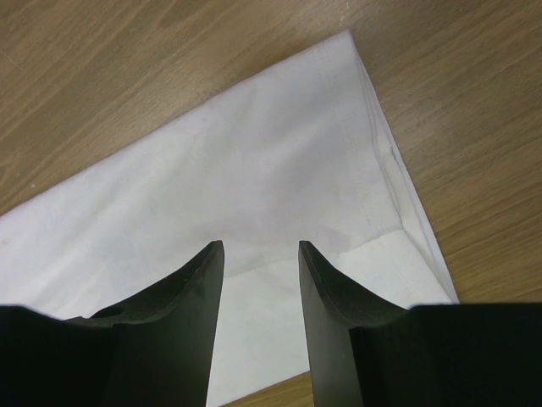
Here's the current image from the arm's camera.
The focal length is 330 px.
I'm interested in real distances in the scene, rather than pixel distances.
Going straight from the spot at pixel <182, 213> to the spot at pixel <468, 268> covers 200mm.
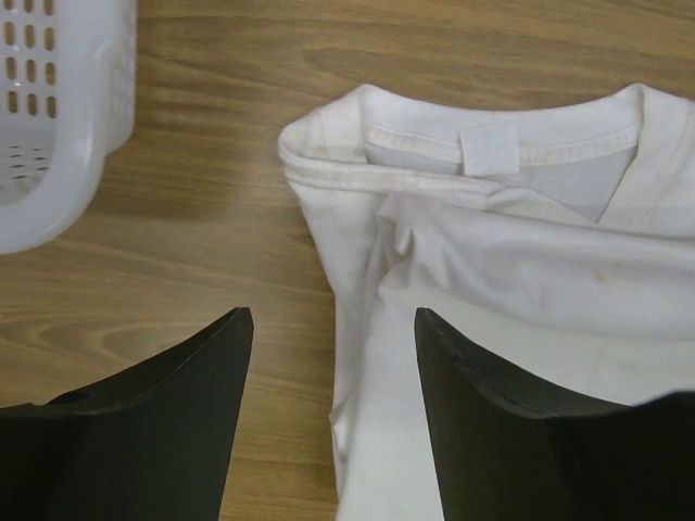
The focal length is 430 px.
Going straight from the spot at pixel <506, 117> to the spot at pixel <361, 446> covers 181mm.
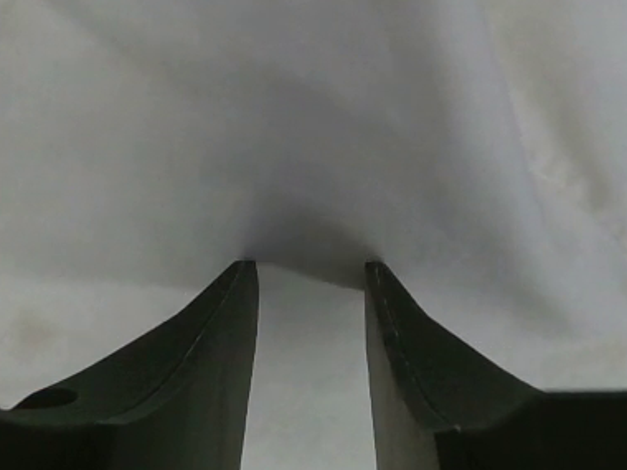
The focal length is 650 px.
Going straight from the spot at pixel <172, 15> to the spot at pixel <380, 47> covers 42mm.
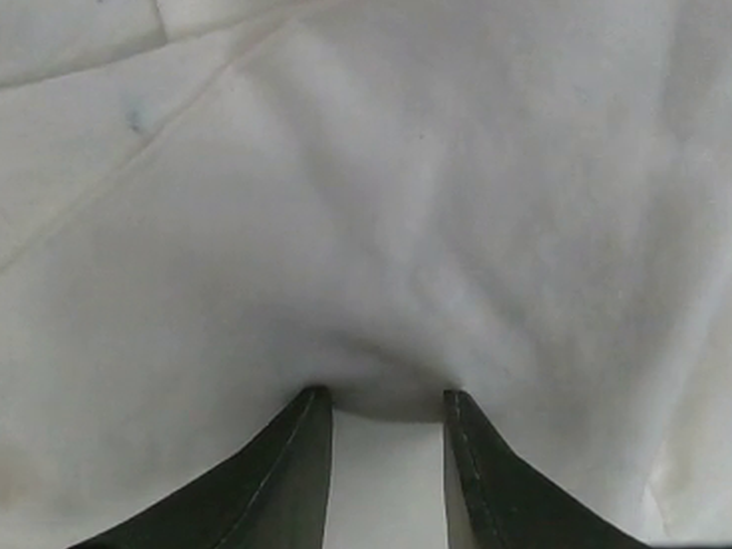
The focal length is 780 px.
Going straight from the spot at pixel <641, 60> to the spot at pixel <615, 191> covers 23mm.
